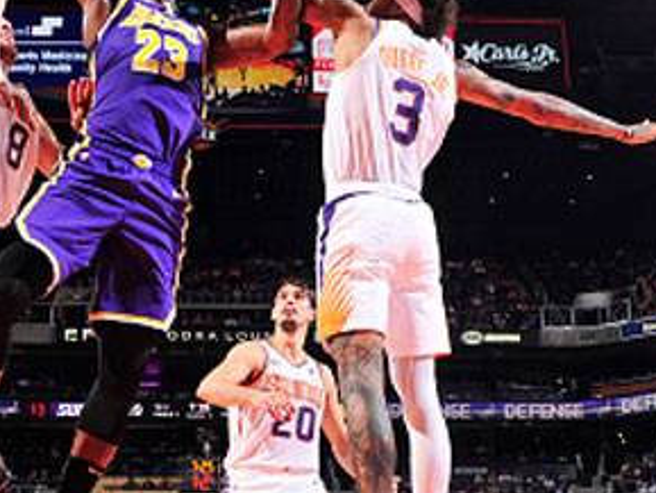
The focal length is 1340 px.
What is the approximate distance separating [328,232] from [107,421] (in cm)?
113

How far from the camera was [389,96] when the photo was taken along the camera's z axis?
5457 mm

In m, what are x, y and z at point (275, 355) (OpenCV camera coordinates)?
(-0.32, 0.66, 8.13)

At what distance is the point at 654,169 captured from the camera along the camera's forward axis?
31460mm

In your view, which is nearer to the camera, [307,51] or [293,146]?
[307,51]

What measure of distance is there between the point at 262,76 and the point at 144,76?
1764 cm

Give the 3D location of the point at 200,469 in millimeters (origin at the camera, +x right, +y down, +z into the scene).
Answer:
(-2696, 4706, 28489)

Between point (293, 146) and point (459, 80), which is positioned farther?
point (293, 146)

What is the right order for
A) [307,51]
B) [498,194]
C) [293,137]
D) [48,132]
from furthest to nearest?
[498,194]
[293,137]
[307,51]
[48,132]

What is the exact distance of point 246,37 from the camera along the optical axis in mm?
5494

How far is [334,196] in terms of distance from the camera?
5.41 meters

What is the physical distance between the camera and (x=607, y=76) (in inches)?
1080

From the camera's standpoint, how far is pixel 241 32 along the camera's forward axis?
217 inches

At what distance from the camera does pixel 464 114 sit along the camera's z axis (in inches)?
1094

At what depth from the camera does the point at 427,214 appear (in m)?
5.42

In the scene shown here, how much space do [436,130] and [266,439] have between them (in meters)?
3.12

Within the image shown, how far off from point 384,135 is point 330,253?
56 cm

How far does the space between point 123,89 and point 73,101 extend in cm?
64

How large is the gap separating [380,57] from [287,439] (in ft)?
11.0

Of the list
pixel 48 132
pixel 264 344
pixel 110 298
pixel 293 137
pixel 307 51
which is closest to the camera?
pixel 110 298

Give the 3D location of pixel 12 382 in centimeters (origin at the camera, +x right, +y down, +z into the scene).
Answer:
(-748, 323, 3168)

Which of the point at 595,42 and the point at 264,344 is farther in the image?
the point at 595,42

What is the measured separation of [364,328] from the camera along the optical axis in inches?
200
